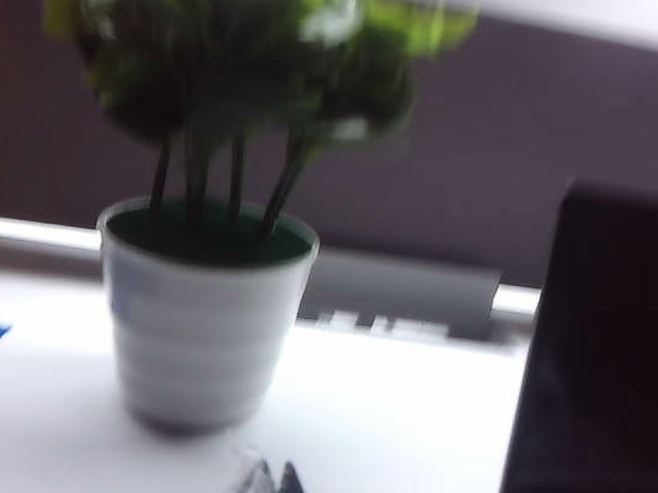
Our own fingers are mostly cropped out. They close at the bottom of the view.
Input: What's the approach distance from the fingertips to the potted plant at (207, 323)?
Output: Around 23.5 cm forward.
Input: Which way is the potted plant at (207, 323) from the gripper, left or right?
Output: Going by the photo, left.
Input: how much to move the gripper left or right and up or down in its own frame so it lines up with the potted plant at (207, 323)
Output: Move the gripper 7.2 cm left and 13.3 cm down.
